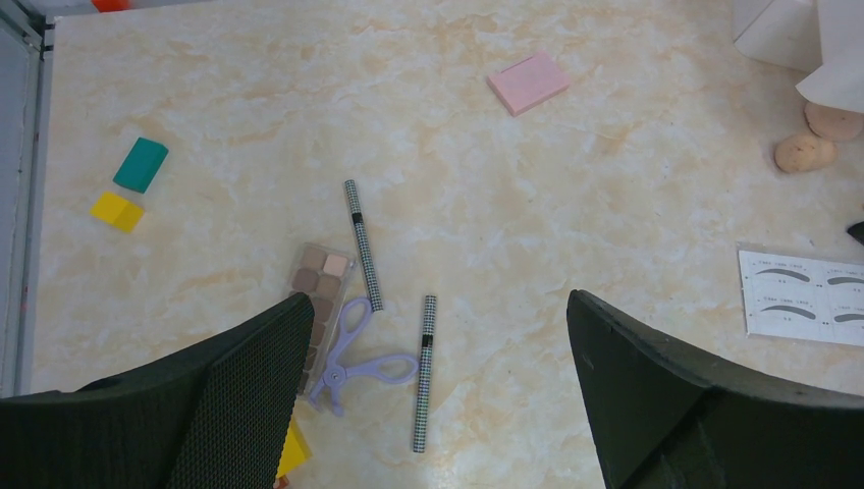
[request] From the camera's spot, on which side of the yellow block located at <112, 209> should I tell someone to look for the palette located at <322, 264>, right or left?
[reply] Right.
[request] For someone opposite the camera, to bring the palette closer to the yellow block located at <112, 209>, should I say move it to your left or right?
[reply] Right.
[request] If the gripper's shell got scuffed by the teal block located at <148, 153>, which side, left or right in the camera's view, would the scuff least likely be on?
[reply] Right.
